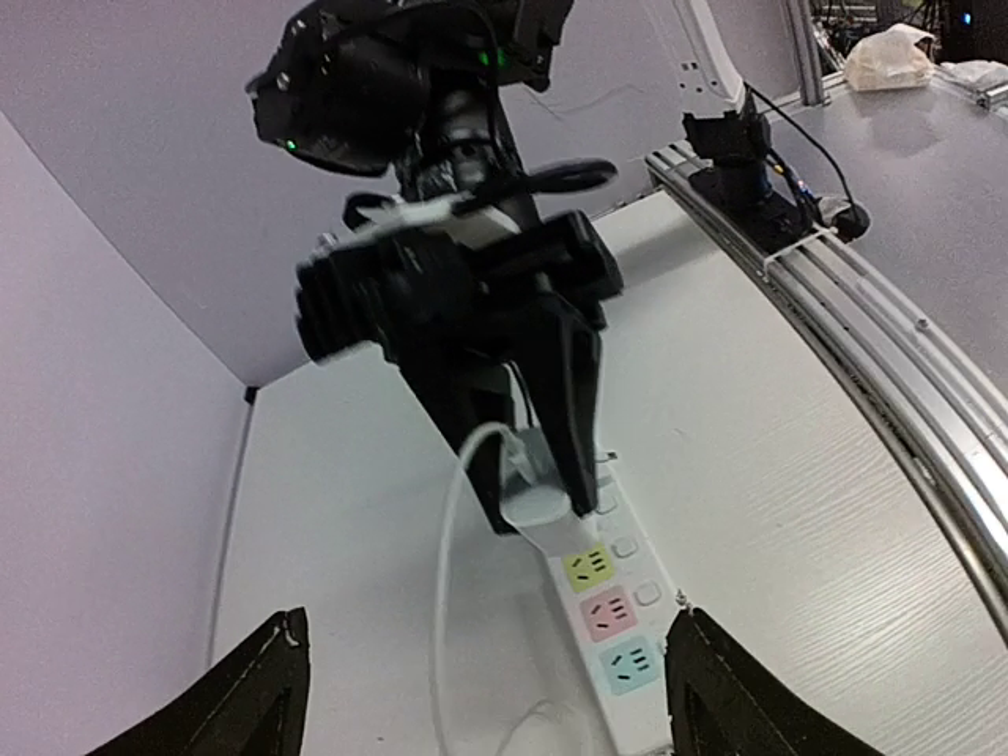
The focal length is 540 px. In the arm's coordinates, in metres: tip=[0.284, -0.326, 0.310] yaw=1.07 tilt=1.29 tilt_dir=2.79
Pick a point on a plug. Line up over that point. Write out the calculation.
Plug: pixel (544, 501)
Spot straight below the gripper: (703, 742)
Error right in the image ≈ -0.013 m
Error up in the image ≈ 0.077 m
Image right, in the arm's axes = (cos(yaw), sin(yaw)) = (cos(1.07), sin(1.07)) = (0.480, 0.877)
Image up, in the arm's axes = (-sin(yaw), cos(yaw)) = (-0.877, 0.480)
Move = error right * image right + error up * image up = -0.013 * (0.480, 0.877) + 0.077 * (-0.877, 0.480) = (-0.074, 0.026) m
New position = tip + move = (0.284, -0.326) + (-0.074, 0.026) = (0.210, -0.300) m
Length of the move = sqrt((-0.074)^2 + 0.026^2) = 0.078 m
Lined up before the move (within 0.02 m)? 0.078 >= 0.02, so no
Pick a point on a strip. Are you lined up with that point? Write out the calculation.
Strip: pixel (618, 615)
Spot straight below the gripper: (703, 742)
Error right in the image ≈ -0.040 m
Error up in the image ≈ 0.098 m
Image right, in the arm's axes = (cos(yaw), sin(yaw)) = (cos(1.07), sin(1.07)) = (0.480, 0.877)
Image up, in the arm's axes = (-sin(yaw), cos(yaw)) = (-0.877, 0.480)
Move = error right * image right + error up * image up = -0.040 * (0.480, 0.877) + 0.098 * (-0.877, 0.480) = (-0.105, 0.012) m
New position = tip + move = (0.284, -0.326) + (-0.105, 0.012) = (0.179, -0.314) m
Length of the move = sqrt((-0.105)^2 + 0.012^2) = 0.106 m
Lined up (within 0.02 m)? 0.106 >= 0.02, so no
